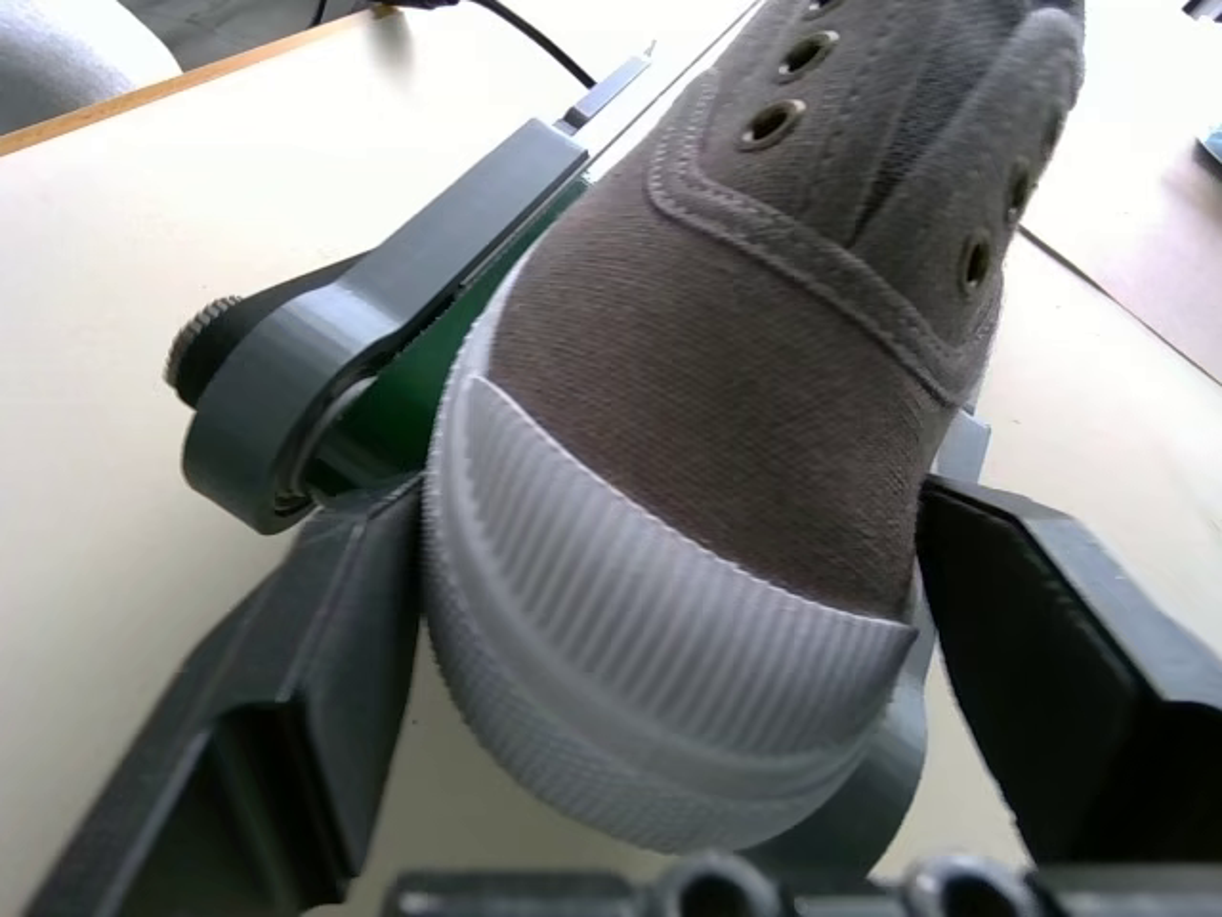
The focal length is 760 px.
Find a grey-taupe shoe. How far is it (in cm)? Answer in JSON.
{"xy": [701, 400], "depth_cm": 7.8}
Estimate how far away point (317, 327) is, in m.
0.10
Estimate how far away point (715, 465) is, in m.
0.08
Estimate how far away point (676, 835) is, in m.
0.08
